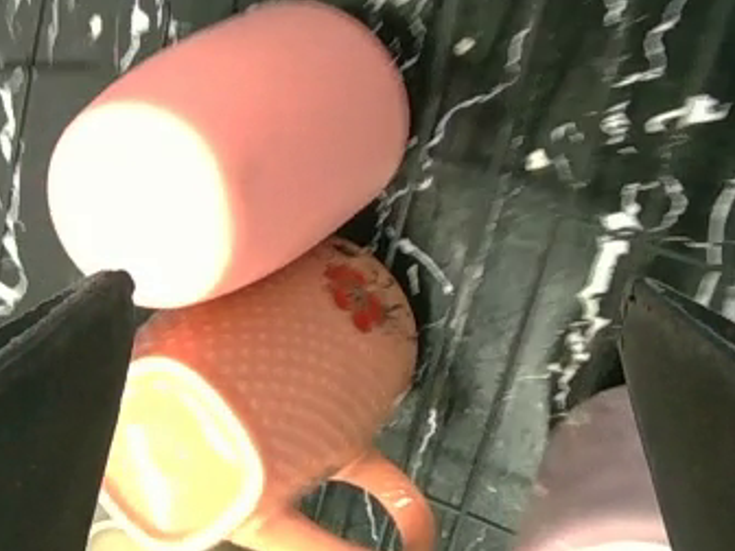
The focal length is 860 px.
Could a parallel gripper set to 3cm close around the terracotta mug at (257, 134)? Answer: No
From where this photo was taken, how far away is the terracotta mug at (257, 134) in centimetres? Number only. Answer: 20.4
